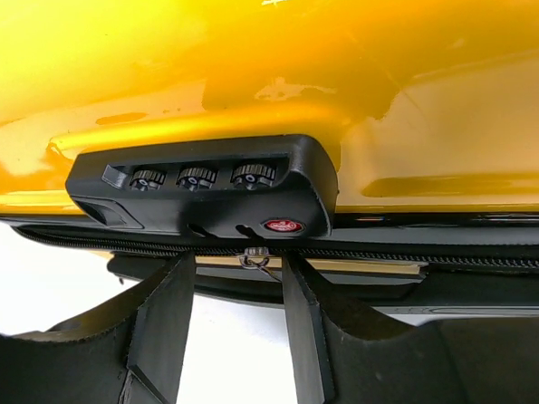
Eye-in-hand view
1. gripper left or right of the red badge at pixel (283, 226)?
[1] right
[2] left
2
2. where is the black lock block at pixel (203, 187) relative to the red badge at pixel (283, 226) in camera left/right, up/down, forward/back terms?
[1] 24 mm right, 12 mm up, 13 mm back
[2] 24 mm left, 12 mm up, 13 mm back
2
